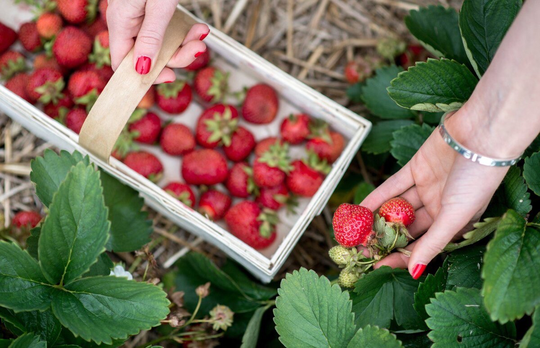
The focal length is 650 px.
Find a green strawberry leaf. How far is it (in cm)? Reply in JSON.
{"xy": [73, 227], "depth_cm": 44.0}
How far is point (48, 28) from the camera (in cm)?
62.0
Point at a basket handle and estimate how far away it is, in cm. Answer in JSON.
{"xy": [127, 92], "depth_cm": 49.5}
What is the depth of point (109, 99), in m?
0.496
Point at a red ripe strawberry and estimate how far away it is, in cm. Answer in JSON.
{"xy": [252, 224], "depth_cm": 60.7}
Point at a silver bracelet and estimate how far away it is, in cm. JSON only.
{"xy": [470, 153], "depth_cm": 43.2}
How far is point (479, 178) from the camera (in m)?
0.428
